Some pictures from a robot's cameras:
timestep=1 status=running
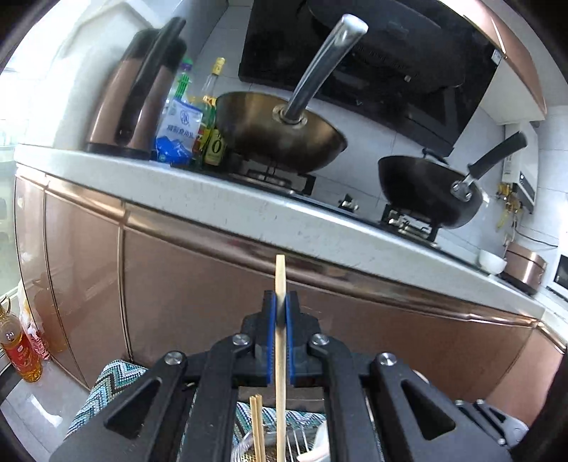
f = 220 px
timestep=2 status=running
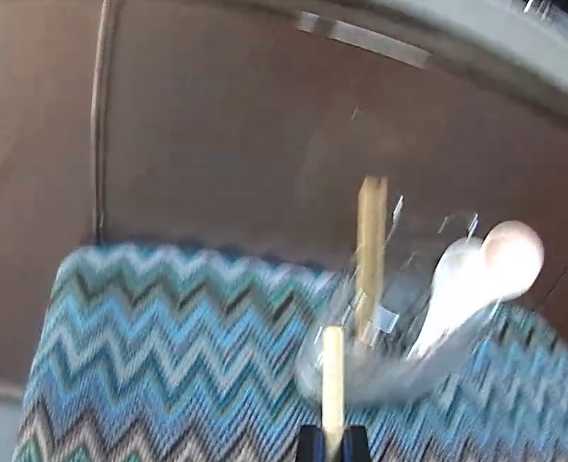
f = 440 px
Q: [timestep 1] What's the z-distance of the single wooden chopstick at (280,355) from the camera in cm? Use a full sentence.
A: Measured from the camera, the single wooden chopstick at (280,355) is 11.1 cm away.
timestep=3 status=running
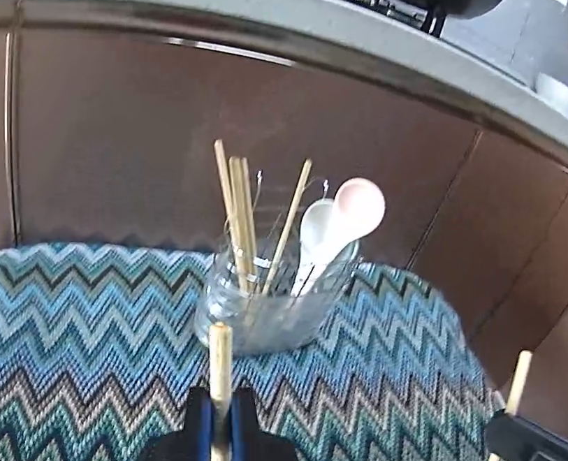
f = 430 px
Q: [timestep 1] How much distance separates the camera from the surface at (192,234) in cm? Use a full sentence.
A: The surface at (192,234) appears at a camera distance of 22.9 cm.
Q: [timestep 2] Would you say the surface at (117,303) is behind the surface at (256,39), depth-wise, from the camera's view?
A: yep
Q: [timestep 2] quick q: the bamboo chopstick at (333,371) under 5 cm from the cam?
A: nope
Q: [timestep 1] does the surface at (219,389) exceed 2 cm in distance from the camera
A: yep
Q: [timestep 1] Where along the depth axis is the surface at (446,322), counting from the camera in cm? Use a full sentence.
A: The z-distance from the camera to the surface at (446,322) is 25.9 cm.
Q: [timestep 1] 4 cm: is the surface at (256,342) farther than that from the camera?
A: yep
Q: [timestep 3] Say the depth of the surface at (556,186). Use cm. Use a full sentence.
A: The surface at (556,186) lies at roughly 64.4 cm from the camera.
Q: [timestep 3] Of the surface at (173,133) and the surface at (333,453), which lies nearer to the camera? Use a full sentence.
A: In the depth comparison of the surface at (173,133) and the surface at (333,453), the closer one is the surface at (333,453).
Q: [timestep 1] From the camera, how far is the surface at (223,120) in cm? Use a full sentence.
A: The distance from the camera to the surface at (223,120) is 40.3 cm.
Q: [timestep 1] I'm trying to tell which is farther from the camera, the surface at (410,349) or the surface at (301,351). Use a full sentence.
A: Measured from the camera, the farther of the surface at (410,349) and the surface at (301,351) is the surface at (410,349).
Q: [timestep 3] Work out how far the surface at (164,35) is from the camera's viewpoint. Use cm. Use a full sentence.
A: The distance between the lens and the surface at (164,35) is 37.8 cm.
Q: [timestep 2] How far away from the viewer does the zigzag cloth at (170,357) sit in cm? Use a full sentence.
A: Measured from the camera, the zigzag cloth at (170,357) is 35.5 cm away.
